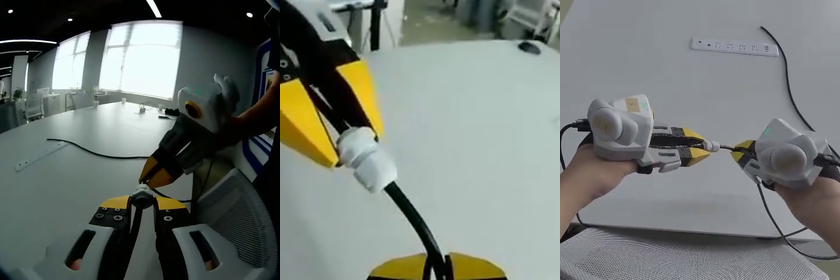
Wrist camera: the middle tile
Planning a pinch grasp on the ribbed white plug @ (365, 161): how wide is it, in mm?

Around 17 mm.

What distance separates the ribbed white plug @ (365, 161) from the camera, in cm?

Around 10.3 cm.

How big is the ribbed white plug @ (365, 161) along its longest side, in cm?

Around 3.2 cm.

